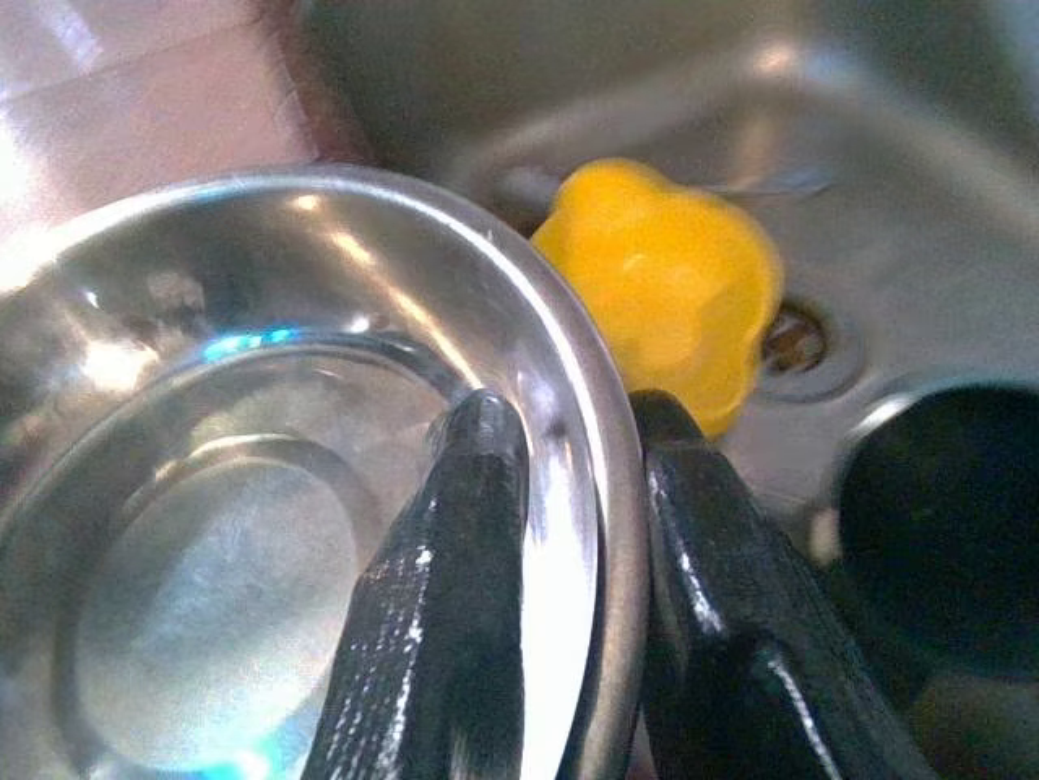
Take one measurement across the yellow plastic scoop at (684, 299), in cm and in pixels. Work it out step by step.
Actual size ~ 11.0 cm
Opposite edges: (548, 220), (758, 342)
Size in pixels = sqrt((758 - 548)**2 + (342 - 220)**2) = 243 px
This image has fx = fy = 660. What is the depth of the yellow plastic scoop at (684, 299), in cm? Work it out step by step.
Depth = focal length * actual size / size in pixels = 660 * 11.0 / 243 = 29.9 cm
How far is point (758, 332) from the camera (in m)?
0.26
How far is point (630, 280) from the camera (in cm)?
30.1
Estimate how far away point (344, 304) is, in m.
0.14
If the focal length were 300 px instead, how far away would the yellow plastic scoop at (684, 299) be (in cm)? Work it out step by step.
Depth = focal length * actual size / size in pixels = 300 * 11.0 / 243 = 13.6 cm
